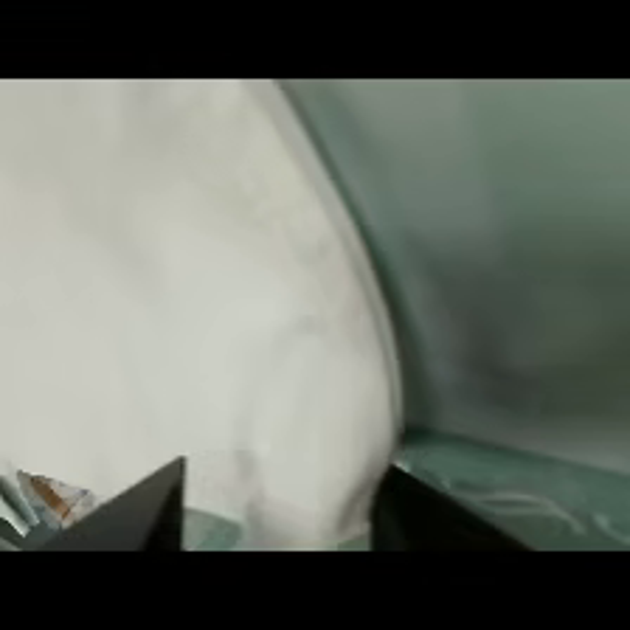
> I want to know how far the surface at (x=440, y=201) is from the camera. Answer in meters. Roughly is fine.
The surface at (x=440, y=201) lies at roughly 0.12 m from the camera.
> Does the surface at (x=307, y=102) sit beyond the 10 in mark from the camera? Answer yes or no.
no
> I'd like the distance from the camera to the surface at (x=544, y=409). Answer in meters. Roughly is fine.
The surface at (x=544, y=409) sits 0.14 m from the camera.
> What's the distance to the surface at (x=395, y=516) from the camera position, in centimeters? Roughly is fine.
The surface at (x=395, y=516) is at a depth of 16 cm.
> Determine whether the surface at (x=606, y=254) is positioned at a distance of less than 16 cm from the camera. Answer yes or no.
yes
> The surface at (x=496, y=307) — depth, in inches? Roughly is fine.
The surface at (x=496, y=307) has a depth from the camera of 5 in.
